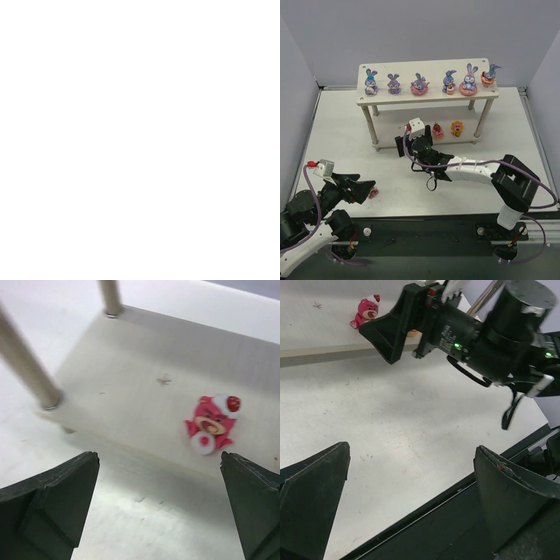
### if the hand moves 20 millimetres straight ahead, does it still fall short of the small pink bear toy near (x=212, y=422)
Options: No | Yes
Yes

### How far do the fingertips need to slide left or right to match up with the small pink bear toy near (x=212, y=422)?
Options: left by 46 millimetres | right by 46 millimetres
right by 46 millimetres

